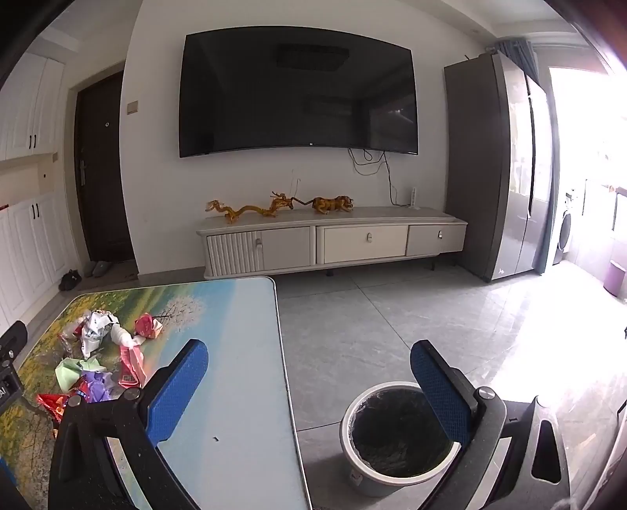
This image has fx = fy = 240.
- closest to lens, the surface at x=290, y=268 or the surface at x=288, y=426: surface at x=288, y=426
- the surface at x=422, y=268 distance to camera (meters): 1.64
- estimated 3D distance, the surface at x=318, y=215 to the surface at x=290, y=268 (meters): 0.34
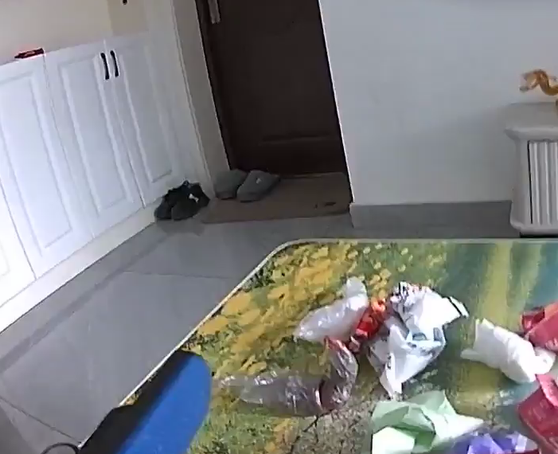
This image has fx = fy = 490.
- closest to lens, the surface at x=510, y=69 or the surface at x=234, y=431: surface at x=234, y=431
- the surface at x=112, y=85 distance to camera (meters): 2.19
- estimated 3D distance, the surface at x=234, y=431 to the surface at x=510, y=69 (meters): 1.32
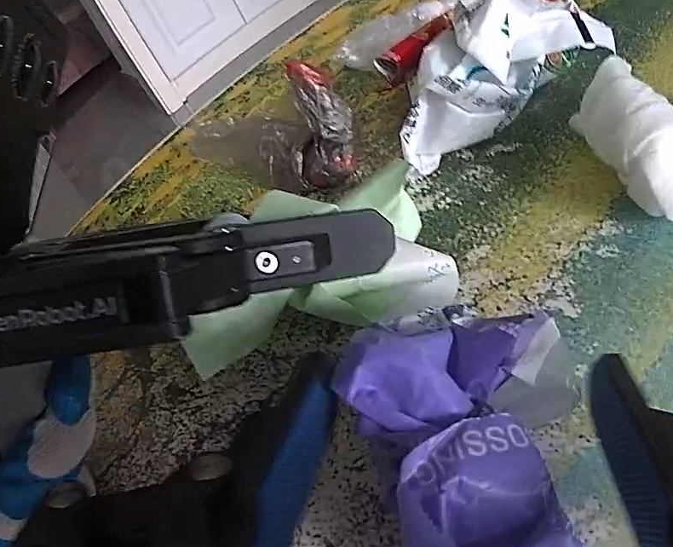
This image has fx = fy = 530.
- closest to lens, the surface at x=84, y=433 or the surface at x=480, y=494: surface at x=480, y=494
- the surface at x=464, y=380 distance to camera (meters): 0.10
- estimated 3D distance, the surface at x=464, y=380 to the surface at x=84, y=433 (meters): 0.13
